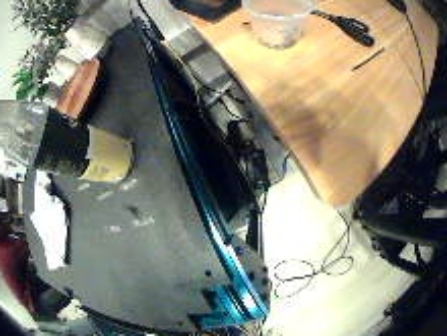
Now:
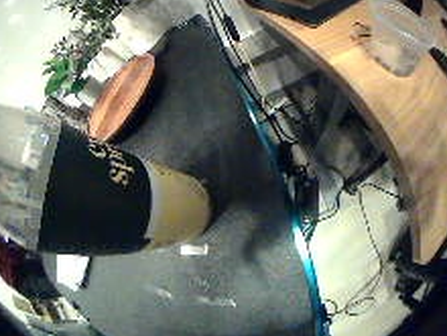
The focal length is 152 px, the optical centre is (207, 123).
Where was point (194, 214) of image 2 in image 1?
[119, 154]
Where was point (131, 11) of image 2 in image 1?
[80, 22]
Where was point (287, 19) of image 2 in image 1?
[196, 17]
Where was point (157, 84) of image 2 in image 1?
[102, 82]
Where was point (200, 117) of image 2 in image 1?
[129, 101]
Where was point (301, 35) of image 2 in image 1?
[203, 30]
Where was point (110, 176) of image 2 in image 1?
[70, 125]
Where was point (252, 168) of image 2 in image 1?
[156, 126]
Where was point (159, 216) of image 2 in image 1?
[94, 148]
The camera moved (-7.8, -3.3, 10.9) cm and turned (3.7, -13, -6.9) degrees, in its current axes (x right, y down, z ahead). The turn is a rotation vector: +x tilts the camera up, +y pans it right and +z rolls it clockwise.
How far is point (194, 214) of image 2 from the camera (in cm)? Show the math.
Match in image 1: (119, 154)
Lens distortion: too large to triangulate
Depth ≈ 12.2 cm
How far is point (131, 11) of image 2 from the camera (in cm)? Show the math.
Match in image 1: (80, 22)
Lens distortion: too large to triangulate
Depth ≈ 29.6 cm
